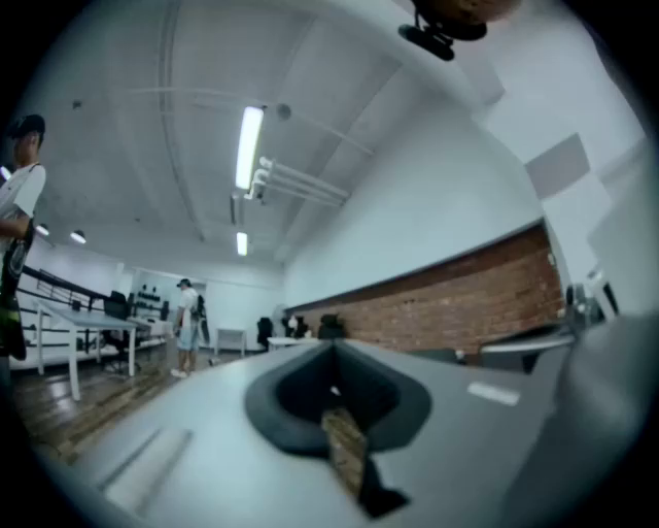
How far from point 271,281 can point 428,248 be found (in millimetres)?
4523

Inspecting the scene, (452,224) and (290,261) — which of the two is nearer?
(452,224)

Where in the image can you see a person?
[13,227]

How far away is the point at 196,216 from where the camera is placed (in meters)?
2.90

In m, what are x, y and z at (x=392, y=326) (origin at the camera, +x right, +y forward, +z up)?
(0.584, 1.349, -0.586)

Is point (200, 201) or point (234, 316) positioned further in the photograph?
point (234, 316)

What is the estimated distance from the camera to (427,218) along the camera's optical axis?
106.4cm

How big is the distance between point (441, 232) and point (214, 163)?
124.43 inches

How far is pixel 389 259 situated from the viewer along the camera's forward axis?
1.36 meters

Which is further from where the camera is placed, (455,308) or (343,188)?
(343,188)

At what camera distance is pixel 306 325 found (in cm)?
293.0

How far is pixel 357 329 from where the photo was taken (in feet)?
5.77

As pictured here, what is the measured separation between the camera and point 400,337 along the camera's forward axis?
125.1 cm

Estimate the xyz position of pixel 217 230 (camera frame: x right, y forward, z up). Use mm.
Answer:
(-2984, 3516, 895)

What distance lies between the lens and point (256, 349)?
12.559 feet

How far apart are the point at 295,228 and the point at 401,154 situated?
2571 mm

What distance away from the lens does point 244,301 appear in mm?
4064

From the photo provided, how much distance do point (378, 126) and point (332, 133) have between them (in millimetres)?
617
